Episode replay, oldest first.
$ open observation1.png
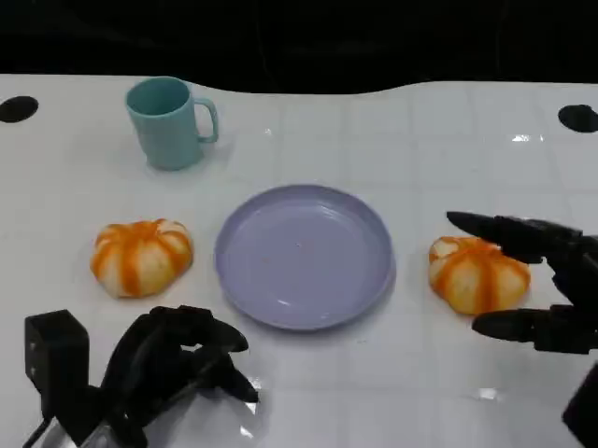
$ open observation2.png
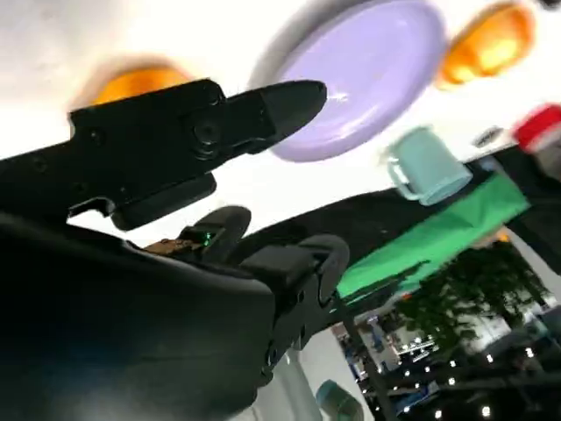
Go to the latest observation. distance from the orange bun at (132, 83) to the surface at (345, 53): 18.8 centimeters
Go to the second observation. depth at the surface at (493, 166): 106.7 centimeters
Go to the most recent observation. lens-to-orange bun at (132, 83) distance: 24.3 centimeters
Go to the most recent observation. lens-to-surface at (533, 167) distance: 119.4 centimeters
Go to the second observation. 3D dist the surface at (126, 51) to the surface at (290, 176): 28.4 centimeters
